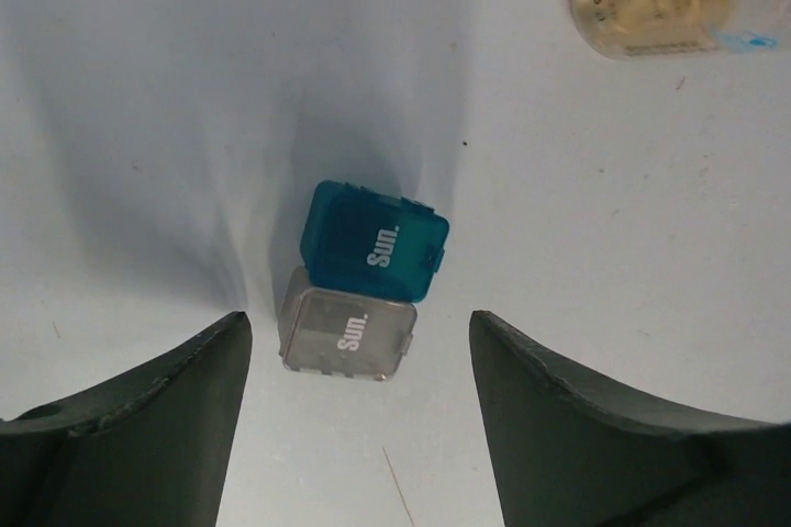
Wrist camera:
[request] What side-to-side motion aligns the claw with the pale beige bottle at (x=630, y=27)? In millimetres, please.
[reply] About 79 millimetres to the right, I think.
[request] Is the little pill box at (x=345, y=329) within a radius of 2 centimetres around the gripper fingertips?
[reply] Yes.
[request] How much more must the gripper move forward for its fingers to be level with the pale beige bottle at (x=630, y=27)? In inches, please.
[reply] Looks like 2.3 inches.
